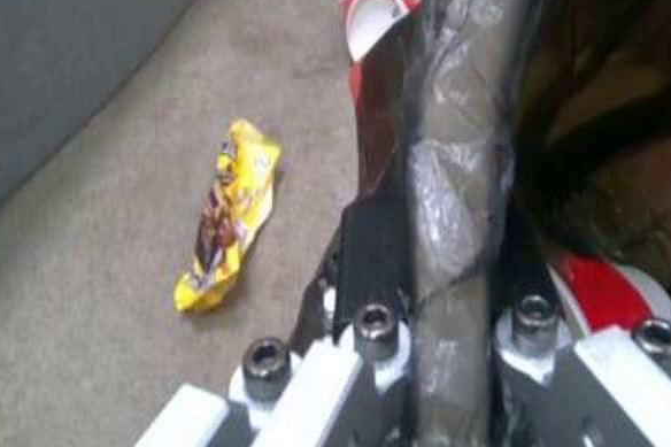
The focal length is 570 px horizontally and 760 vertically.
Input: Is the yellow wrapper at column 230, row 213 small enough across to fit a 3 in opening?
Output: Yep.
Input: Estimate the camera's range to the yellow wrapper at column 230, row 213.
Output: 62.0 cm.
